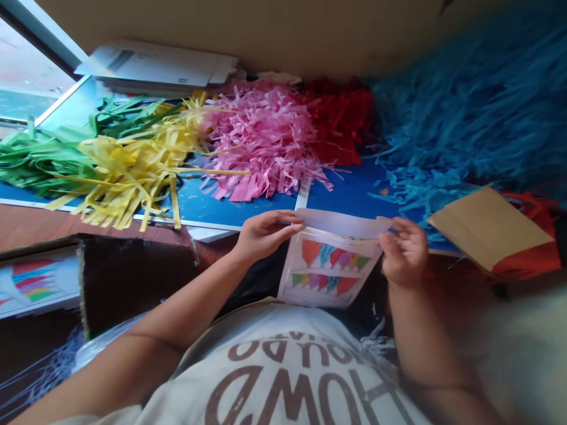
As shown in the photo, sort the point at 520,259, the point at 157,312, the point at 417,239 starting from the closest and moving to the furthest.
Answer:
the point at 417,239 < the point at 157,312 < the point at 520,259

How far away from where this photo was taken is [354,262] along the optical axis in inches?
11.25

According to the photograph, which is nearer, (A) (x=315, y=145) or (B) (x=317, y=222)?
(B) (x=317, y=222)

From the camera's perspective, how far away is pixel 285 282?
0.35m

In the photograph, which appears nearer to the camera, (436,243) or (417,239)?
(417,239)

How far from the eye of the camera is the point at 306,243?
11.52 inches

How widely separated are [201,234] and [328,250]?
70.7 centimetres

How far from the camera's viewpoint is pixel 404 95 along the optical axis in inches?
15.63

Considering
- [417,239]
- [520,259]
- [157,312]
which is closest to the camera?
[417,239]

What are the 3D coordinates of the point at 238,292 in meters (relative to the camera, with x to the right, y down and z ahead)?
(-0.091, 0.221, 0.401)

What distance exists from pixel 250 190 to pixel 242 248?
0.563 ft

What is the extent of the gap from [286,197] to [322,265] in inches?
7.56

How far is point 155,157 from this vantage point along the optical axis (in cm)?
41.0

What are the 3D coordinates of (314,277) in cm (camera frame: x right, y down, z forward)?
(5.5, 15.1, 32.2)

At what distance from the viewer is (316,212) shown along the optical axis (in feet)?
0.92

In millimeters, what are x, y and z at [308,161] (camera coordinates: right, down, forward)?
(58, -149, 409)

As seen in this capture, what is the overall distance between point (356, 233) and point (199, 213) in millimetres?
295

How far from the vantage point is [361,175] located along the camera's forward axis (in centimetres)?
41.1

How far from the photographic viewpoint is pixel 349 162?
1.361 ft

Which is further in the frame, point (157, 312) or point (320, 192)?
point (320, 192)

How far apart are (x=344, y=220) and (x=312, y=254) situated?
0.09 meters

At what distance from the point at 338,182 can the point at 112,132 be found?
0.48 metres

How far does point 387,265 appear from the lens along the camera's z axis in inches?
10.10
